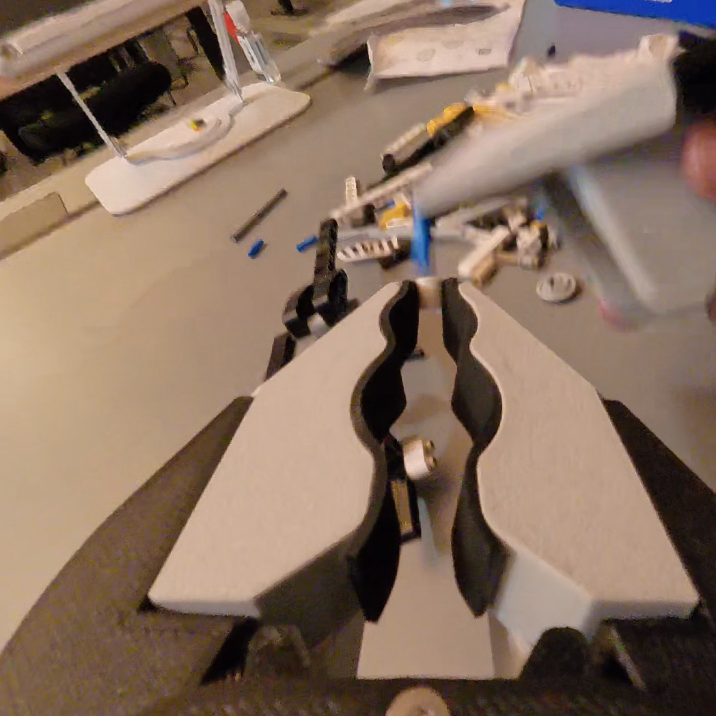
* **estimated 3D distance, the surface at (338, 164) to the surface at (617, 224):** 346 millimeters
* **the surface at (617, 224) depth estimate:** 127 millimeters
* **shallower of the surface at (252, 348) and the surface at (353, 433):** the surface at (353, 433)
